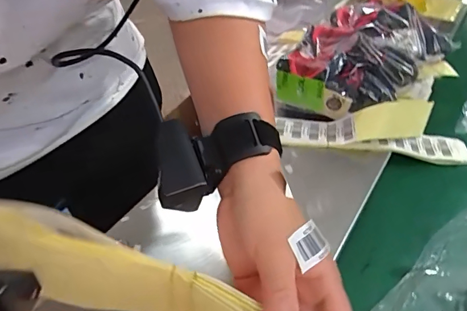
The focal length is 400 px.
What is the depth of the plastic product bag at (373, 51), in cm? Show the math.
Endpoints: (284, 115), (428, 23)
True size ≈ 28.9 cm
Apparent size = √((428 − 284)² + (115 − 23)²) = 171 px
Distance = focal length × true size ÷ apparent size = 400 × 28.9 ÷ 171 = 67.6 cm
